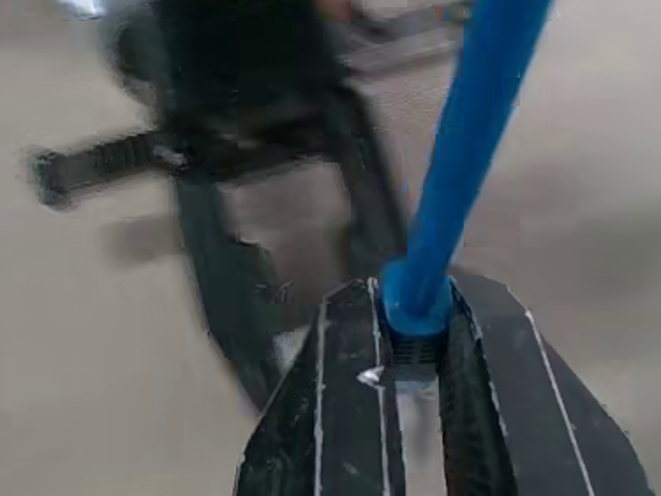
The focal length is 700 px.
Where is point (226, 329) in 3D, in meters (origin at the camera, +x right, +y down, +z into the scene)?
(-0.020, 0.016, 0.136)

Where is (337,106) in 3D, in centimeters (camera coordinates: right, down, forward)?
(0.1, -2.8, 13.8)

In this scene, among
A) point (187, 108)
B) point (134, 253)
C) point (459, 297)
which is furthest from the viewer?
point (134, 253)

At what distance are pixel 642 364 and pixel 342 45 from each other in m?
0.093

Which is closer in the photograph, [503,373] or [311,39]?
[503,373]

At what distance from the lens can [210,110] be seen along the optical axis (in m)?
0.126

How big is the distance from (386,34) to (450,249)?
0.397 feet

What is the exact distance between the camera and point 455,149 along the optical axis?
66mm

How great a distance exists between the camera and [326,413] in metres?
0.067

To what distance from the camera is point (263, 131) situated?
135mm

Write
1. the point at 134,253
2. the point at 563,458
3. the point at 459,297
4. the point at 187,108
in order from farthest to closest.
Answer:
the point at 134,253, the point at 187,108, the point at 459,297, the point at 563,458

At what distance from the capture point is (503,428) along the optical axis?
0.212ft

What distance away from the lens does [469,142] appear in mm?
65

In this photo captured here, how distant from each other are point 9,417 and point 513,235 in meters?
0.123

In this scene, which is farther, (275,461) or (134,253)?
(134,253)

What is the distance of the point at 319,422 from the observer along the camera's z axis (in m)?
0.066

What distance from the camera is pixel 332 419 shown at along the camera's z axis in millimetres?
67

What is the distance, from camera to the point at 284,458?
6.5 centimetres

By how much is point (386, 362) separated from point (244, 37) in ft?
0.237

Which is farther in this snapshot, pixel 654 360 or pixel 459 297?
pixel 654 360

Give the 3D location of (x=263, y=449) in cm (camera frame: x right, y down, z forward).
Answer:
(-0.6, 1.9, 6.7)

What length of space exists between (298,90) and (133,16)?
0.104 ft

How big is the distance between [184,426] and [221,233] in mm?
43
